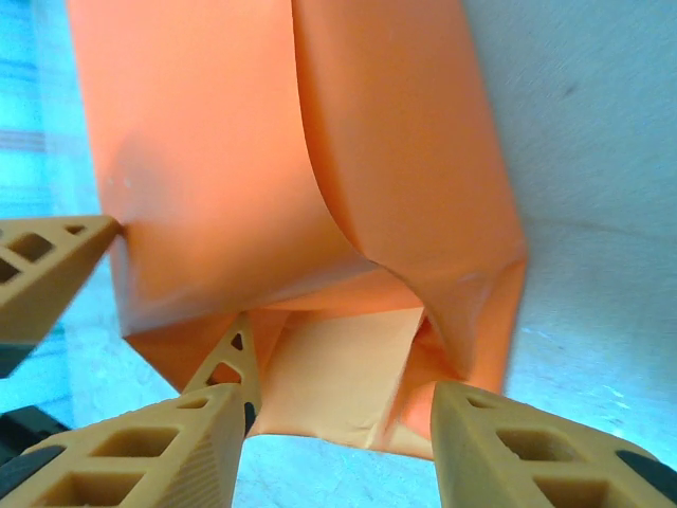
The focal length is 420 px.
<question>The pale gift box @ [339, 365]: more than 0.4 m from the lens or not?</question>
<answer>no</answer>
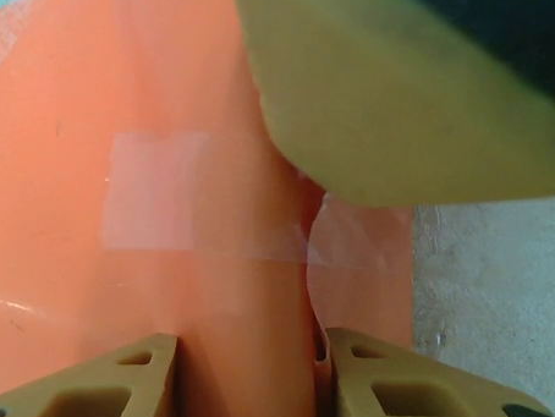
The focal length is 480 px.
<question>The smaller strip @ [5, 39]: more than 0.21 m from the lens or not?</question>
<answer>no</answer>
